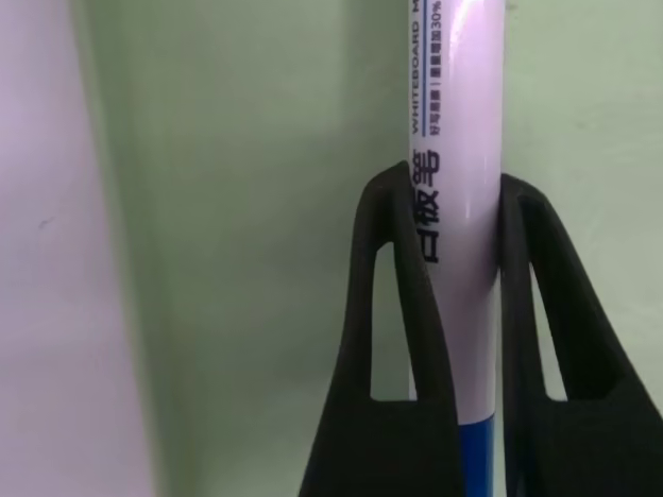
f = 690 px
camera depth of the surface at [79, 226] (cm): 15.0
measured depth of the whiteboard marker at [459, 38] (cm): 13.9
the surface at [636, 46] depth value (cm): 13.2
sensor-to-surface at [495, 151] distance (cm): 14.6
